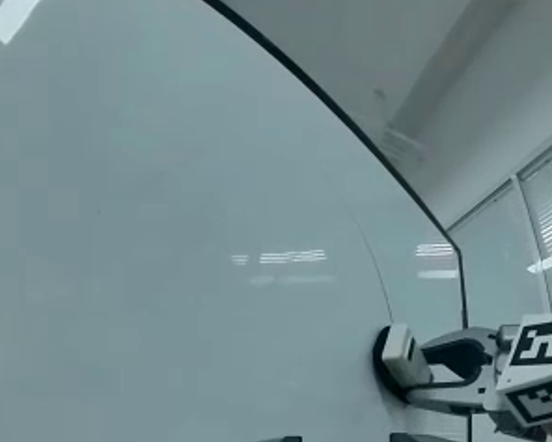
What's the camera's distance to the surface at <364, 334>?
269 mm.

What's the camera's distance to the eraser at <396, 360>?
250 mm.

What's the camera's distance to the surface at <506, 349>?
191 mm.

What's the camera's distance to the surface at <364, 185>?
389 mm.

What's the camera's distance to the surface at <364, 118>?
2186 mm.

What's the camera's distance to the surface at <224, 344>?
182 mm.

